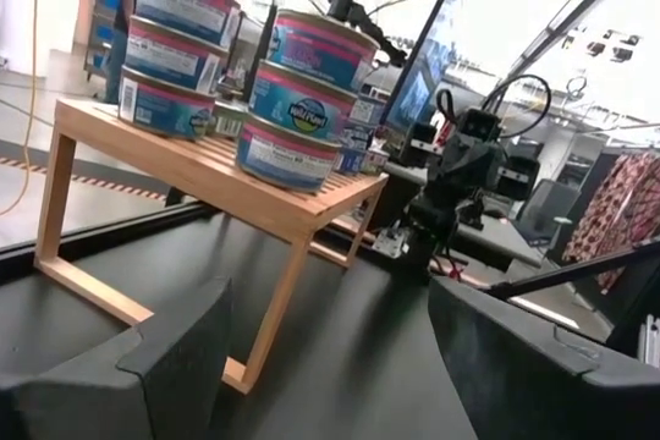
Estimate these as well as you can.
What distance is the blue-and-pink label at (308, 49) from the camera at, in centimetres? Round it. 28 centimetres from the camera.
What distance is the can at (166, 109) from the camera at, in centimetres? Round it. 33 centimetres from the camera.
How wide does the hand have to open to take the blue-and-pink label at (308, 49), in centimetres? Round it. Maybe 3 centimetres.
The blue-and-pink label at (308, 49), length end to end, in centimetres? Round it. Roughly 8 centimetres at its longest.
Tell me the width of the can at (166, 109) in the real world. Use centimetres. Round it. Around 4 centimetres, I'd say.
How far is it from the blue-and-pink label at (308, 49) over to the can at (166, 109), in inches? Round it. I get 5 inches.
